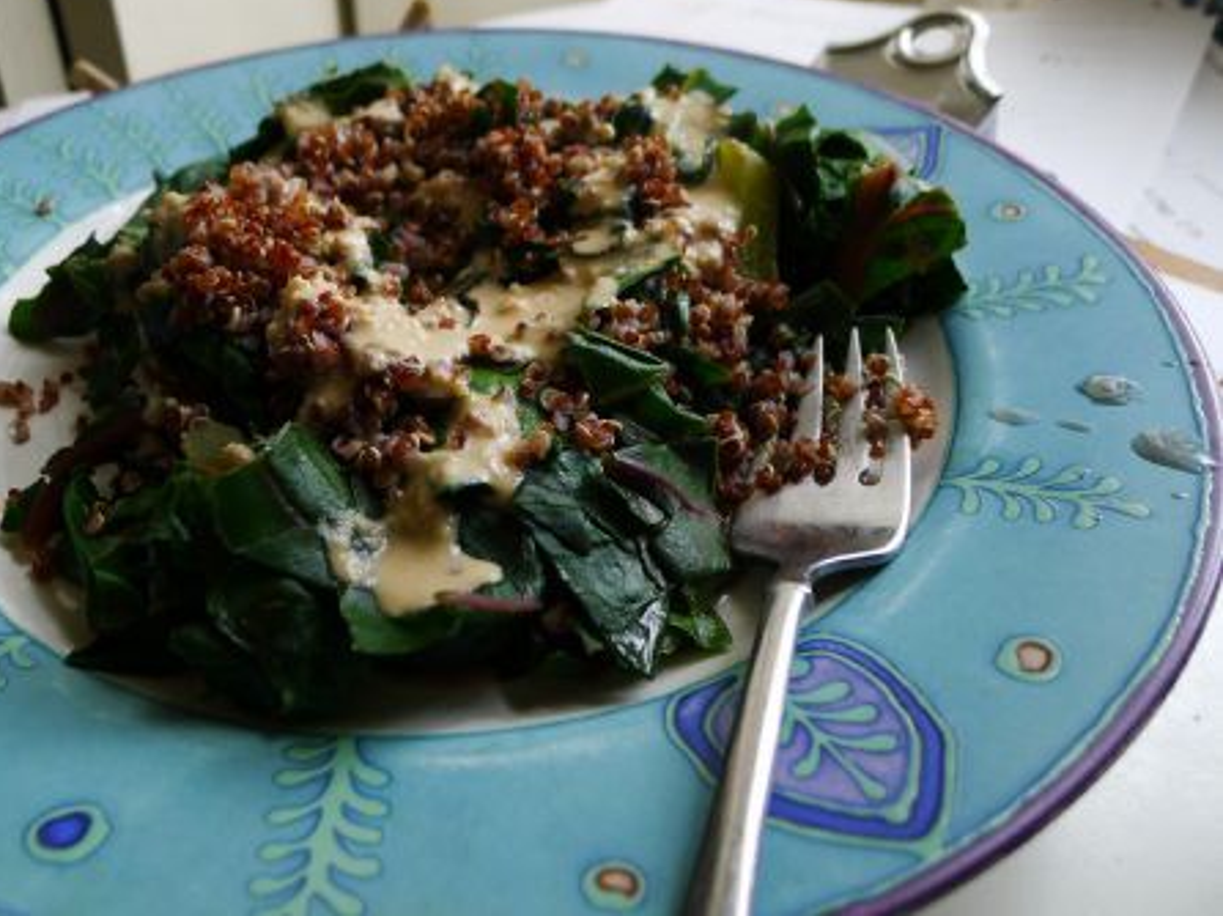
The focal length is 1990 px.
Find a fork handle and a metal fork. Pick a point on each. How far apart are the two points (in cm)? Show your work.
Fork handle: at (749, 763), depth ≈ 30.2 cm
Metal fork: at (799, 560), depth ≈ 34.5 cm
Offset in the image plane ≈ 3.1 cm
Depth offset = 34.5 - 30.2 = 4.3 cm
Distance = sqrt(offset in the image plane^2 + depth offset^2) = sqrt(3.1^2 + 4.3^2) = 5.3 cm
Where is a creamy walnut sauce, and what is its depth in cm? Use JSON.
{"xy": [503, 330], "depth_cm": 38.2}
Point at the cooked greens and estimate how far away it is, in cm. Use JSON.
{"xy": [464, 388], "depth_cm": 35.7}
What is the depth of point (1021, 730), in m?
0.31
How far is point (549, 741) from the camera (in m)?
0.32
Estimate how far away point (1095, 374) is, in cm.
37.5
